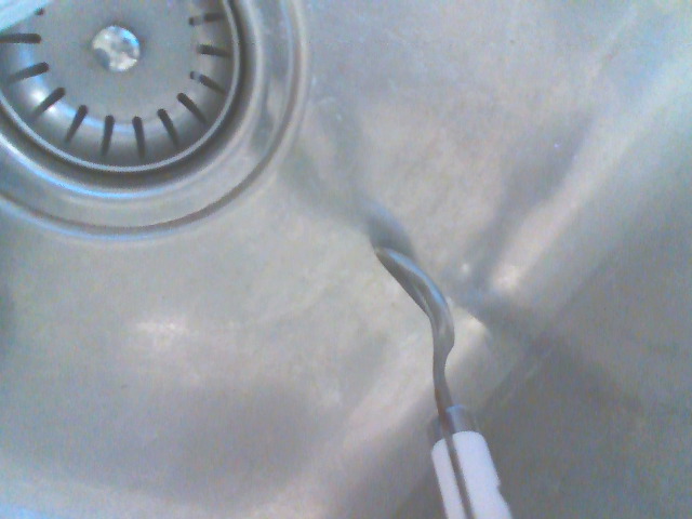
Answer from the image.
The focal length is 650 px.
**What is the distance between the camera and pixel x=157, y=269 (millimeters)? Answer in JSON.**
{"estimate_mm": 202}

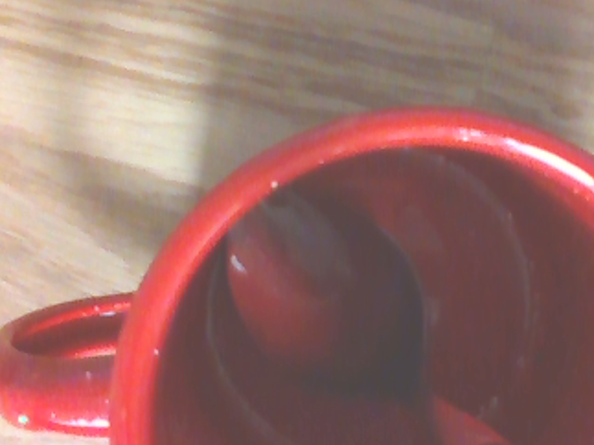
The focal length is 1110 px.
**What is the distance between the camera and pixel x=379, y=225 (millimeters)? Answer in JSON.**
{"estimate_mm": 218}

